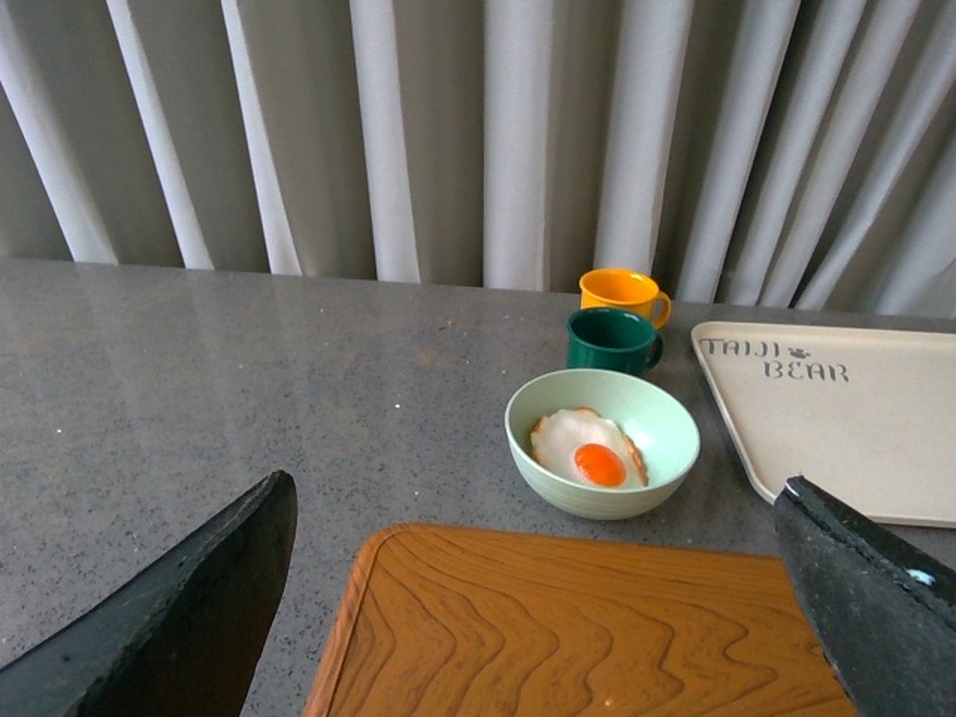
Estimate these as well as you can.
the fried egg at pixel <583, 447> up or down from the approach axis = down
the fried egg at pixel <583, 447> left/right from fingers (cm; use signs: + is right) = +7
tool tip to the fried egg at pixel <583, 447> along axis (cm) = 26
